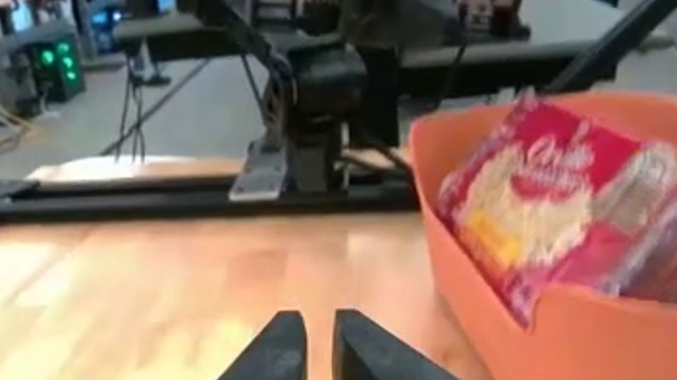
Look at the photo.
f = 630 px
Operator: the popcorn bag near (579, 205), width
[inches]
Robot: 4 in.
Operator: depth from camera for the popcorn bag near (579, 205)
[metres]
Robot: 0.30 m.
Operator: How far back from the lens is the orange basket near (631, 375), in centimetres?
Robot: 24 cm.
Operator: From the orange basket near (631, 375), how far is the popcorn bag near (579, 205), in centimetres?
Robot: 9 cm.
